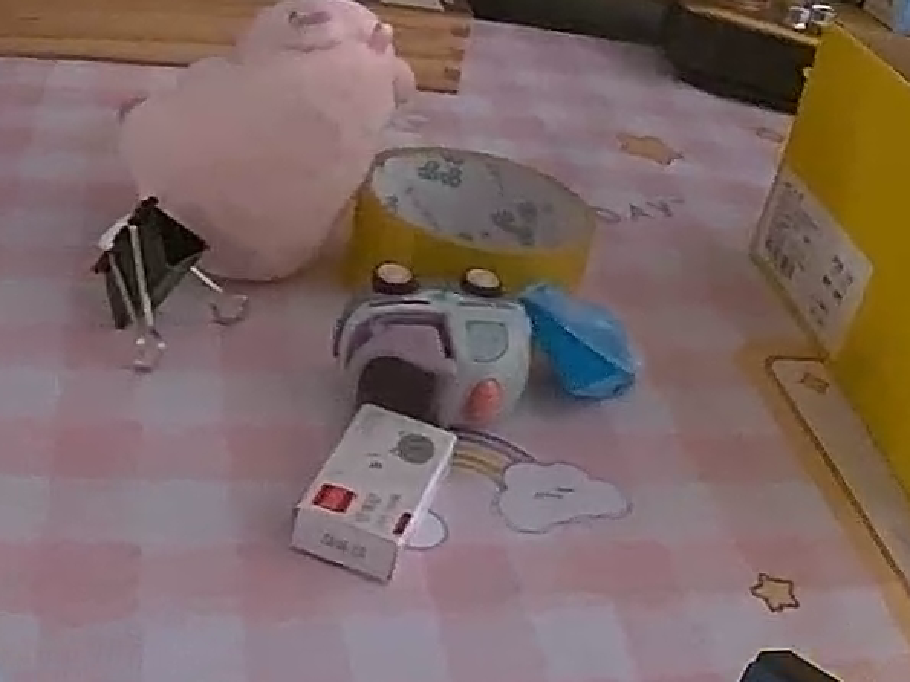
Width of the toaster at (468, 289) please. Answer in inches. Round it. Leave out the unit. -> toaster not visible
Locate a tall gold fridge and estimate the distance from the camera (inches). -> not in frame
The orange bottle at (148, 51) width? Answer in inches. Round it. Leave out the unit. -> not in this picture
Find the pink plush pig. Give the pixel, then the depth in inches. -> (250, 136), 15 inches
